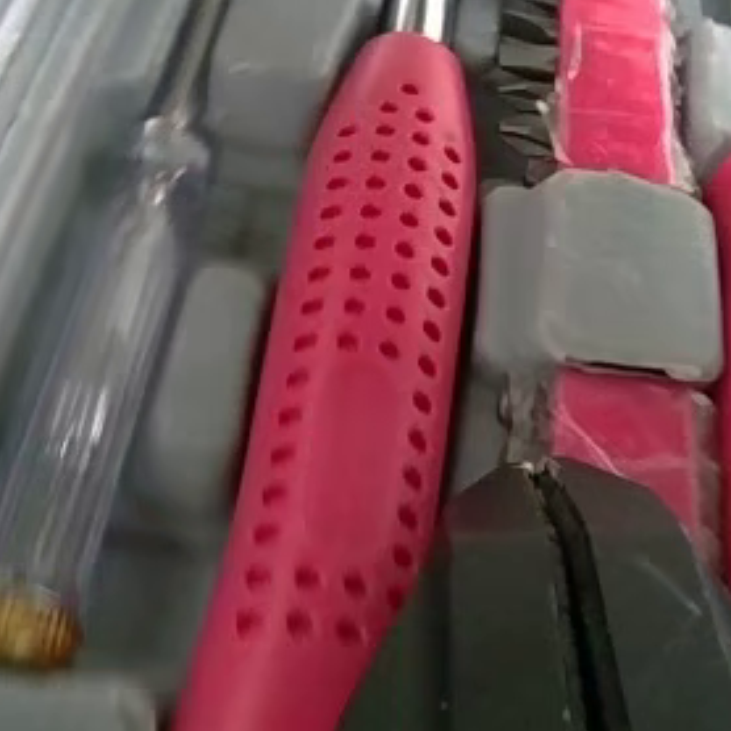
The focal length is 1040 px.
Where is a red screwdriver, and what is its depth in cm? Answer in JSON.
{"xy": [337, 506], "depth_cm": 9.8}
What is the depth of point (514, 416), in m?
0.112
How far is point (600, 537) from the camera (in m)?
0.075
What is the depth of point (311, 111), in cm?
13.1
